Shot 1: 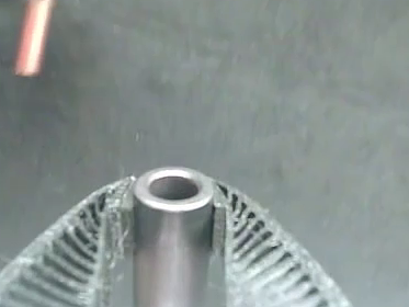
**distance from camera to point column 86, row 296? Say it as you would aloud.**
Four inches

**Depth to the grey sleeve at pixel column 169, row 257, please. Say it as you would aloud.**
Five inches

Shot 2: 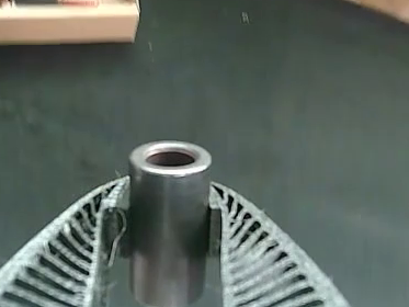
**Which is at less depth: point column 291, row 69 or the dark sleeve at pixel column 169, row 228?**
The dark sleeve at pixel column 169, row 228

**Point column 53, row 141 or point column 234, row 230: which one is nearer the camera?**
Point column 234, row 230

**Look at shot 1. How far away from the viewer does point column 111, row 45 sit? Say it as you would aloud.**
Nine inches

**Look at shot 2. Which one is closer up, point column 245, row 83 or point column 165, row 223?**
Point column 165, row 223

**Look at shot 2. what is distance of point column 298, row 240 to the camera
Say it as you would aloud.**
Fifteen inches

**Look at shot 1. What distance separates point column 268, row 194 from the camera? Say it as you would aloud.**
Ten inches

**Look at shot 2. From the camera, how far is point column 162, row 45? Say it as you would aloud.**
Fifteen inches

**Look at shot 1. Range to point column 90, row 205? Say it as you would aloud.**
Five inches

